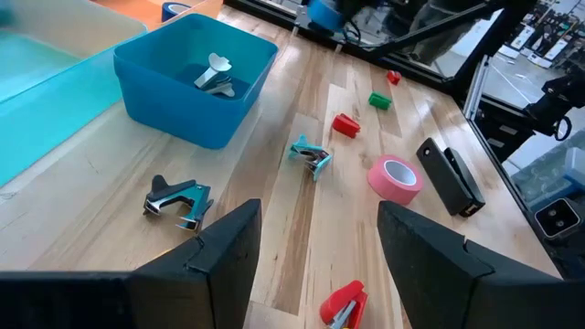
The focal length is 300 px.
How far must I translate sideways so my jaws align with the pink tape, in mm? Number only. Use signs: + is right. 105
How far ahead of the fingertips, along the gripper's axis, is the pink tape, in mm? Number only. 220
